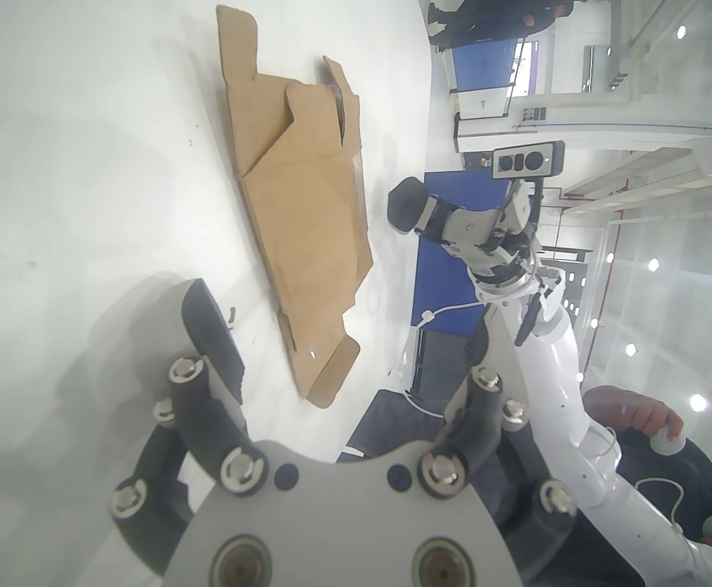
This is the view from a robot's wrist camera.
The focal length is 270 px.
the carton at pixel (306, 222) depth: 0.159 metres.
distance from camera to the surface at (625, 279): 5.346 metres.
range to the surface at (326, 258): 0.186 metres.
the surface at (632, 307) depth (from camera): 5.084 metres.
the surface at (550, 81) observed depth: 4.749 metres.
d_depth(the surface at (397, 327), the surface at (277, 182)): 0.380 metres.
